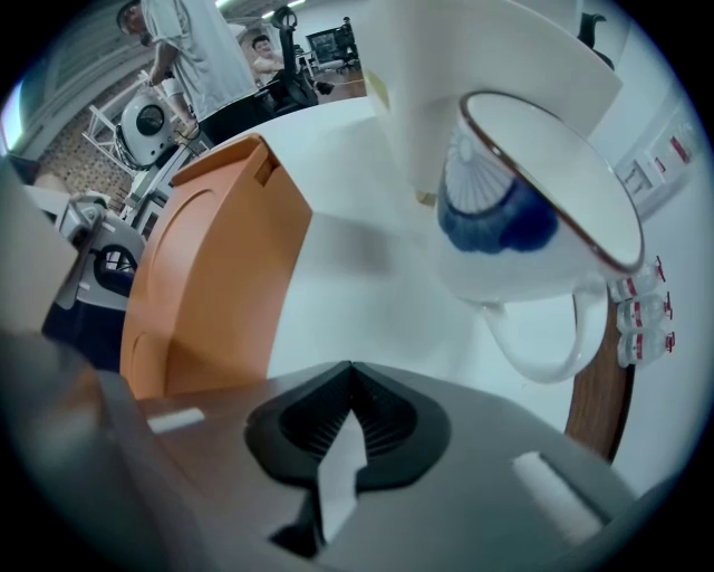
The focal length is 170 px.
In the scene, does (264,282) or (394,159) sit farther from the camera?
(394,159)

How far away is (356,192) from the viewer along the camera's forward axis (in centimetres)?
14.7

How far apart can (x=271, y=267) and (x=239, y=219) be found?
0.041m

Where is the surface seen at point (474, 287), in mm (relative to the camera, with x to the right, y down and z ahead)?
(57, 3, 72)

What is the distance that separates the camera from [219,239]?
7.1 cm

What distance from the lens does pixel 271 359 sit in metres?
0.117

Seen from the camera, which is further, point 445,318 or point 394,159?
point 394,159

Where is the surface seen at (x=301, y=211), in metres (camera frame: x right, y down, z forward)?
(-0.047, -0.060, 0.134)

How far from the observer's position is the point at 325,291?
4.92 inches

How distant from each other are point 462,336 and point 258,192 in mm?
162

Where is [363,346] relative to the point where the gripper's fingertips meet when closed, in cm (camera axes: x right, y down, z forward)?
(1.1, -0.9, 0.3)

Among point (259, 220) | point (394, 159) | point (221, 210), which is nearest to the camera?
point (221, 210)

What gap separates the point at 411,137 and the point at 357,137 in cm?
14.4

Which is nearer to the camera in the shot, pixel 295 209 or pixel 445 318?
pixel 445 318

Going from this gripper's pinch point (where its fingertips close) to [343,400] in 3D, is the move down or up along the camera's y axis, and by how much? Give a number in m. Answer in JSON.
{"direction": "down", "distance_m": 0.022}

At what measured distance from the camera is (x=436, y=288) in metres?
0.111

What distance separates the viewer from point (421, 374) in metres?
0.098

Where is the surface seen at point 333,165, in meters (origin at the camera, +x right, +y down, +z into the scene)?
(-0.026, -0.130, 0.165)

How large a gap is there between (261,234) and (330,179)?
103mm

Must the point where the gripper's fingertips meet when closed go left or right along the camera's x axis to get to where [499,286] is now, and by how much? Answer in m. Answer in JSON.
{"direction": "right", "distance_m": 0.064}

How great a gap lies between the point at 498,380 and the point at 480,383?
0.56 inches

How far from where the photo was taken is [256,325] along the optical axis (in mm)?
104

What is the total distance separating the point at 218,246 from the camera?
2.81 inches

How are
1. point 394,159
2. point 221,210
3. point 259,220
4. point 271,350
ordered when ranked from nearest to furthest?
point 221,210
point 259,220
point 271,350
point 394,159

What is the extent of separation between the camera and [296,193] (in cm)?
12.3

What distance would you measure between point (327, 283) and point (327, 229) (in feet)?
0.159

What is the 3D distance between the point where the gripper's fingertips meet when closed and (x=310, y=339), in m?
0.031
